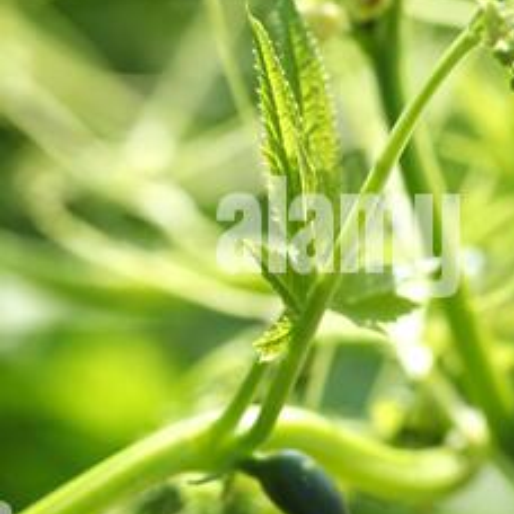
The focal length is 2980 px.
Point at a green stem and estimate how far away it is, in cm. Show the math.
Location: (346, 235)
Edge pixels: (242, 452), (472, 23)
Size in pixels = √((472 - 242)² + (452 - 23)²) = 487 px
True size ≈ 5.2 cm
Distance from the camera = focal length × true size / size in pixels = 2980 × 5.2 / 487 = 31.8 cm
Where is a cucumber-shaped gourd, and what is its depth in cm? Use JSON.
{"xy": [307, 499], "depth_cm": 33.6}
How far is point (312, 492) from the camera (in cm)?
33.6
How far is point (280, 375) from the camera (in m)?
0.324
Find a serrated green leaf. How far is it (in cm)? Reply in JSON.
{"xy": [373, 298], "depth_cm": 32.7}
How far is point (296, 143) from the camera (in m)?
0.318
